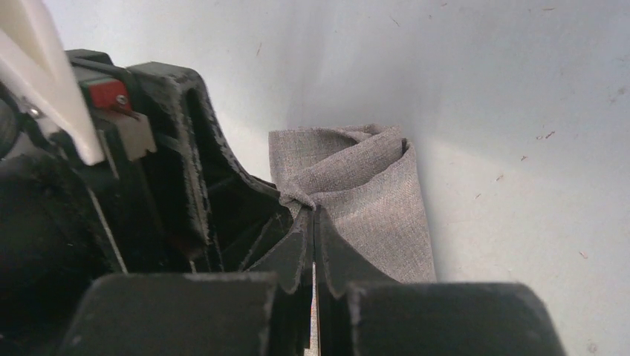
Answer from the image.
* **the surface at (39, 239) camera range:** 7.2 centimeters
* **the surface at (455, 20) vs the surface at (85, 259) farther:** the surface at (455, 20)
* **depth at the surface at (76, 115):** 6.2 centimeters
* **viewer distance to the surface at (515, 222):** 17.7 centimeters
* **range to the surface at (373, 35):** 18.9 centimeters
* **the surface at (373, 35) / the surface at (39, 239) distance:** 18.0 centimeters
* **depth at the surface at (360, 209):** 16.2 centimeters
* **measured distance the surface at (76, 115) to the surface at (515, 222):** 19.8 centimeters
